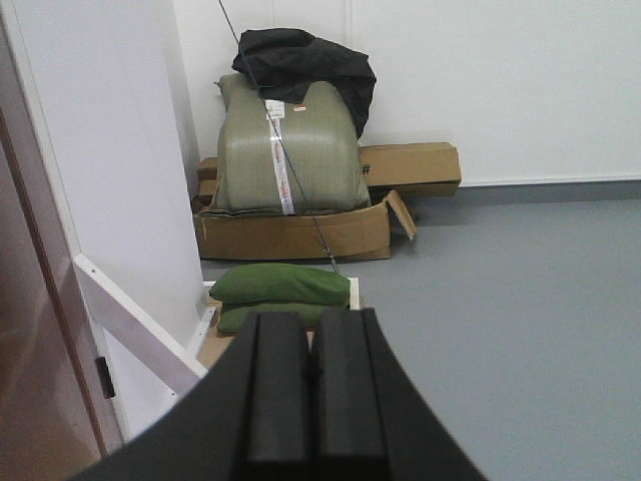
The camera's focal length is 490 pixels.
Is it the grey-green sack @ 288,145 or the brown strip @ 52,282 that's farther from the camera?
The grey-green sack
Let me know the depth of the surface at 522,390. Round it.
1.3 m
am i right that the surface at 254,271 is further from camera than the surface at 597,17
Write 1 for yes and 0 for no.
0
